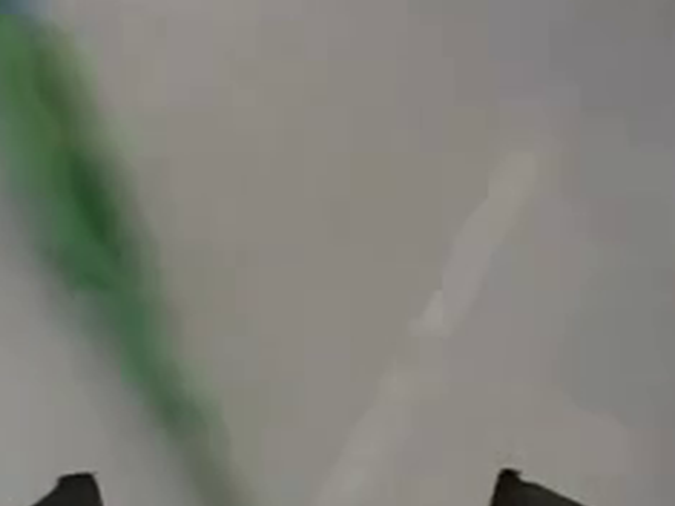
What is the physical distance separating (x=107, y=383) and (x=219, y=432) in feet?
0.074

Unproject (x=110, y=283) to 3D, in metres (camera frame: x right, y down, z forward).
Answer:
(-0.044, 0.006, 0.175)

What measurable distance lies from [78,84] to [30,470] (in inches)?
3.69

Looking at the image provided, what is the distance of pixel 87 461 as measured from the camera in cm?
15.2

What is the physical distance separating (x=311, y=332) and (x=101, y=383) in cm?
3.9

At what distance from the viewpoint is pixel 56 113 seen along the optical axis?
202 mm

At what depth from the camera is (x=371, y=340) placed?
0.552 ft

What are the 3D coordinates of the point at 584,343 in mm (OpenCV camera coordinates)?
(43, 16, 169)

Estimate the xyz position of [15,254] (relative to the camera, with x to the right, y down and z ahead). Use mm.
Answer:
(-64, 0, 179)

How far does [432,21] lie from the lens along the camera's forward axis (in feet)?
0.724

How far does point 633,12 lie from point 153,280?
0.124 metres

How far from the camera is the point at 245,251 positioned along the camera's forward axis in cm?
18.0

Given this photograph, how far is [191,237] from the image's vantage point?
18.2cm

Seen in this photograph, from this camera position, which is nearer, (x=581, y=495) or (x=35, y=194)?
(x=581, y=495)

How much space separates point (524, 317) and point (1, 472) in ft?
0.316

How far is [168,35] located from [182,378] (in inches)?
3.58

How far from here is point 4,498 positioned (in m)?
0.148

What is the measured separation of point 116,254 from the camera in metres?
0.179

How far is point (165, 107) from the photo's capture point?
0.204 m

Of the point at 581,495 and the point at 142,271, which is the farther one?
the point at 142,271
